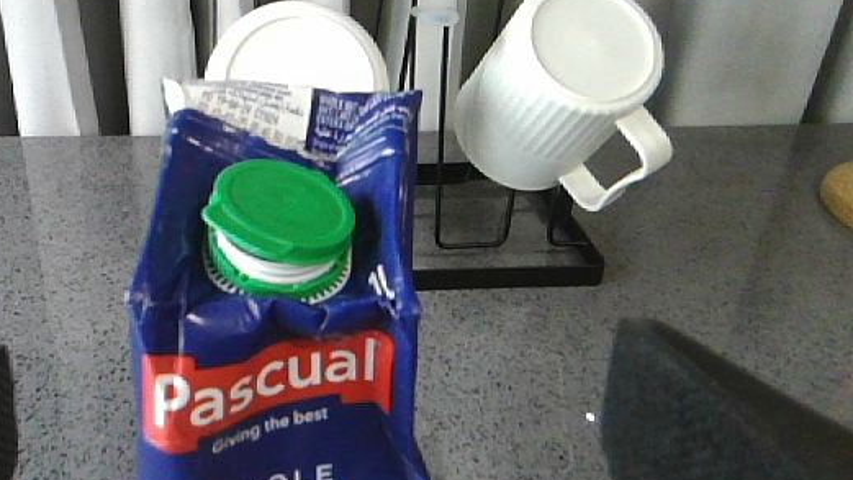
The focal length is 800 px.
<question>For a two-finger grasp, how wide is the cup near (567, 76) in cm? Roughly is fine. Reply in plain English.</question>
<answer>10 centimeters</answer>
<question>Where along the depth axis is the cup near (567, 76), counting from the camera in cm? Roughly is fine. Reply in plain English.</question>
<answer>I'd estimate 38 centimeters.</answer>
